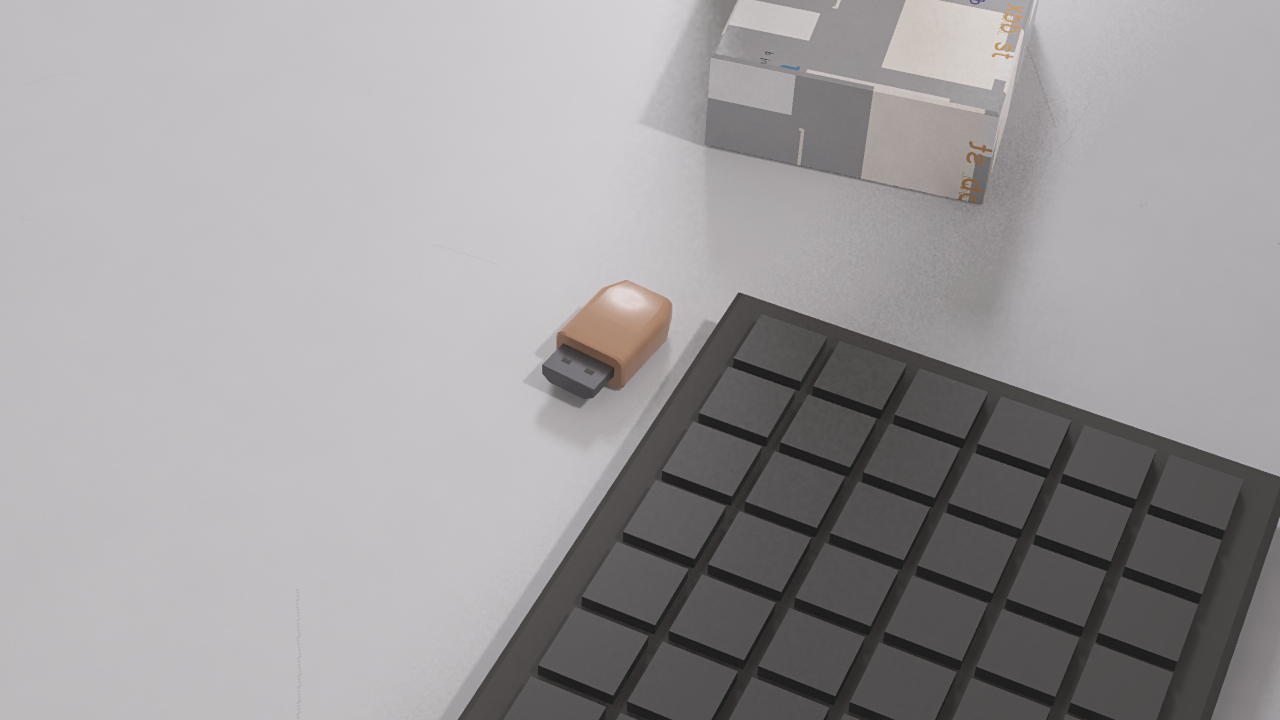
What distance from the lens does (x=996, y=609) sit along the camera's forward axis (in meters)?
0.428

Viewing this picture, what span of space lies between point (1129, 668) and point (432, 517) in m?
0.149

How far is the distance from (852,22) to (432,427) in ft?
0.517

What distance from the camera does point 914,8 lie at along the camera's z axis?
54.9 centimetres

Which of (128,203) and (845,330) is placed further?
(128,203)

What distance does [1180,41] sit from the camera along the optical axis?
594 millimetres

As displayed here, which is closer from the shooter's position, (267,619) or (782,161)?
(267,619)

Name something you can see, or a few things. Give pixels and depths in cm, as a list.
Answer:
- plug [609, 339]: 48.5 cm

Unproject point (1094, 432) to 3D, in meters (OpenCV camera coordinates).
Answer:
(0.098, 0.016, 0.460)

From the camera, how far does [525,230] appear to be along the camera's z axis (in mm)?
526

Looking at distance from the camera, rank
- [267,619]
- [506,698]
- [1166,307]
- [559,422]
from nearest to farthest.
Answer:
[506,698] → [267,619] → [559,422] → [1166,307]

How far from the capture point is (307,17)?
58.6 cm

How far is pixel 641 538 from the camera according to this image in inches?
17.08

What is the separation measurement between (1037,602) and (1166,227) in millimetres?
147

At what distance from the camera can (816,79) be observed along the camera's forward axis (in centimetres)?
52.7

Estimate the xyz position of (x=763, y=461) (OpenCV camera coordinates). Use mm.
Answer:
(26, 22, 454)

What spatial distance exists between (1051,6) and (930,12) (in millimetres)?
70

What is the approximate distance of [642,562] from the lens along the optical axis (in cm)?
42.9
